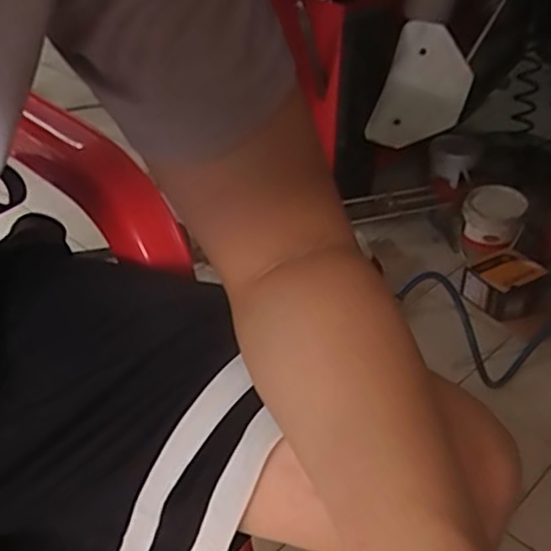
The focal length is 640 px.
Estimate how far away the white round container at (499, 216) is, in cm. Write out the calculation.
Opposite edges: (461, 209), (528, 208)
Real span: about 13.7 cm
Apparent span = sqrt((528 - 461)^2 + (209 - 208)^2) = 67 px
Distance from the camera = focal length * real span / apparent span = 640 * 13.7 / 67 = 130.9 cm
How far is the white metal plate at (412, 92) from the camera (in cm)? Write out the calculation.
Opposite edges: (443, 25), (396, 149)
Real span: about 24.6 cm
Apparent span = sqrt((443 - 396)^2 + (149 - 25)^2) = 133 px
Distance from the camera = focal length * real span / apparent span = 640 * 24.6 / 133 = 118.4 cm
